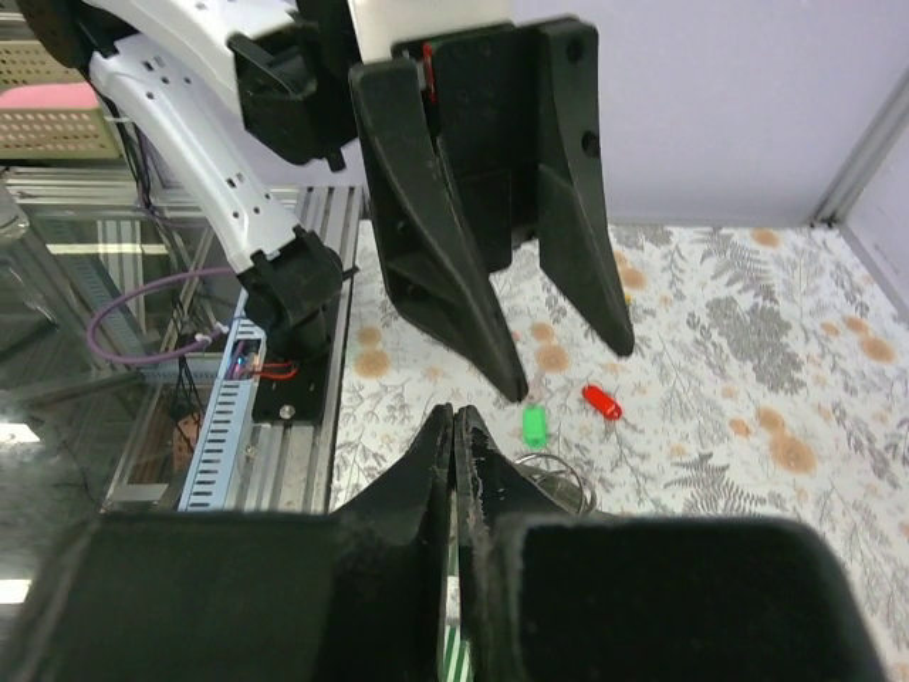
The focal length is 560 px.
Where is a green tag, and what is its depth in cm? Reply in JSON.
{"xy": [534, 424], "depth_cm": 56.9}
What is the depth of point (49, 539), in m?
0.472
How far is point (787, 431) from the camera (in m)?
0.587
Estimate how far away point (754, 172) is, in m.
0.819
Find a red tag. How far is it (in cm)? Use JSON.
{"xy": [602, 401], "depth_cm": 58.8}
